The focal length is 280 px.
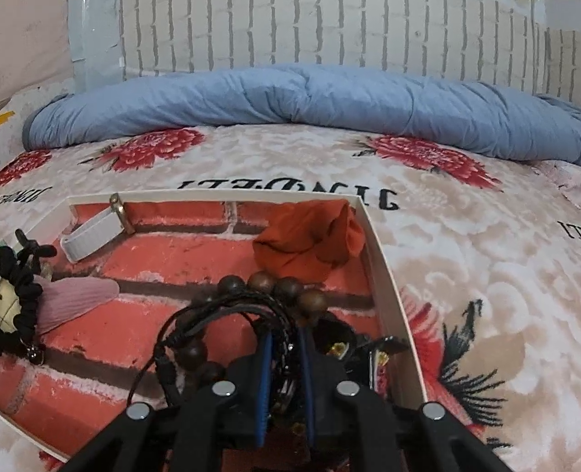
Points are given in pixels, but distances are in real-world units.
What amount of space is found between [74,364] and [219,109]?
61.4cm

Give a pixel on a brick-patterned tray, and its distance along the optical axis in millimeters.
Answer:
(393,291), 154 millimeters

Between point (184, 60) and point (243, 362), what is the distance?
1171 mm

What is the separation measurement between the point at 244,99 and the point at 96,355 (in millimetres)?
605

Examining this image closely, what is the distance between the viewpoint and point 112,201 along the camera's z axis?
0.716 ft

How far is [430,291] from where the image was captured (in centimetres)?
19.9

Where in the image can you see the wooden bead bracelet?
(279,287)

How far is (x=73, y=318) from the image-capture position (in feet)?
0.505

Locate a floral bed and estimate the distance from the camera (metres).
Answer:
[489, 281], 0.203 metres

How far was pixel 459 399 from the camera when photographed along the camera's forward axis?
124 mm

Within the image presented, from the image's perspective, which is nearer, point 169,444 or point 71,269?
point 169,444

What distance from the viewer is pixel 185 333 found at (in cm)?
12.9

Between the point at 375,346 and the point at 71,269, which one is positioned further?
the point at 71,269

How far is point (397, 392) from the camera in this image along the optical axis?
121 mm

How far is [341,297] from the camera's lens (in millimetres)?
189

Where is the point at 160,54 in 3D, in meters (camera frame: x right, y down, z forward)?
(-0.516, -0.755, 0.878)

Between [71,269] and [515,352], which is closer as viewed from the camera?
[515,352]

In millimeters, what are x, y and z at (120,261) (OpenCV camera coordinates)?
(-147, 20, 211)

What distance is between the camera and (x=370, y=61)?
86.4cm

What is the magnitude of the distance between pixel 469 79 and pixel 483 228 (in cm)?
96.4
